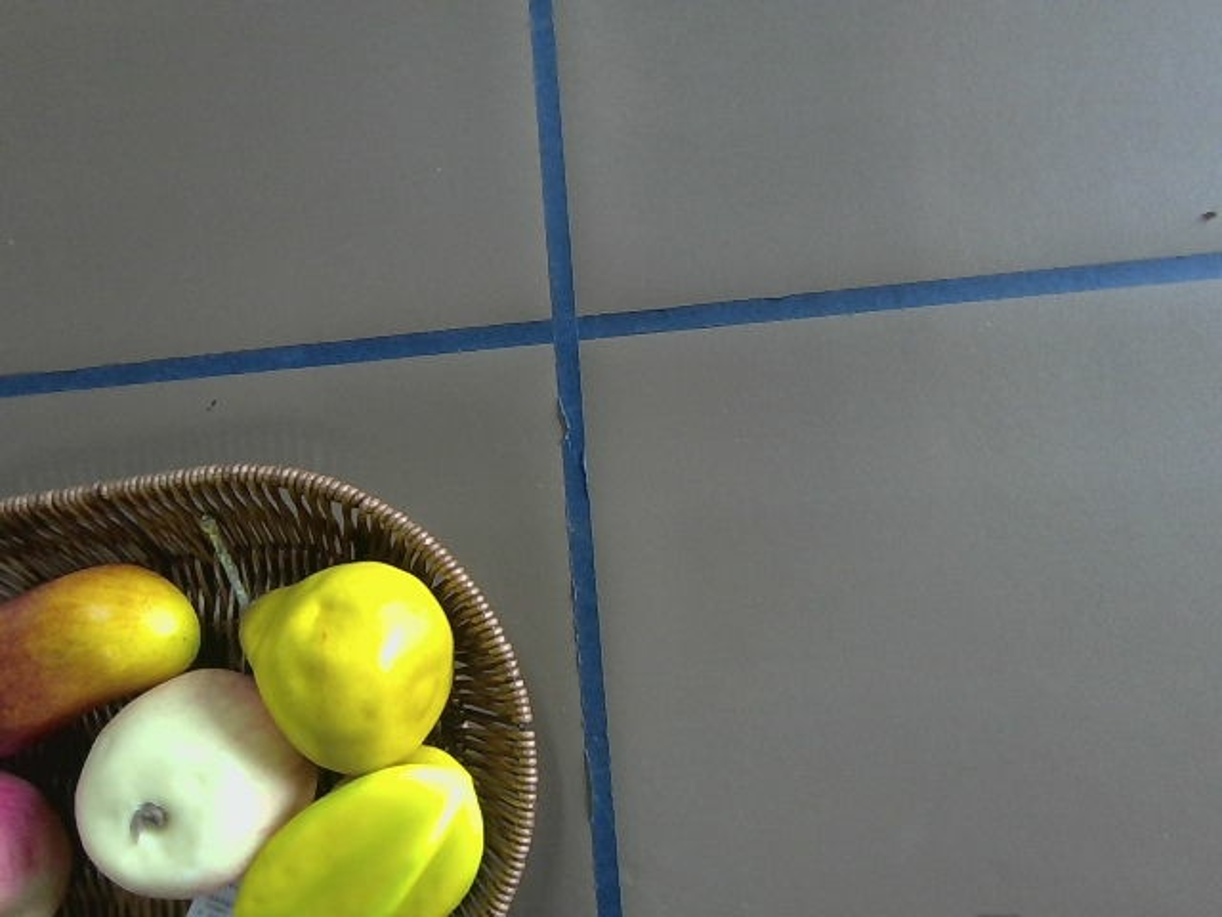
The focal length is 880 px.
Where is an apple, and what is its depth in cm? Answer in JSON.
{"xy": [188, 782], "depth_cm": 30.7}
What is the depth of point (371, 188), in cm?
38.5
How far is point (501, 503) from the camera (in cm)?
37.7
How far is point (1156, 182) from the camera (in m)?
0.35
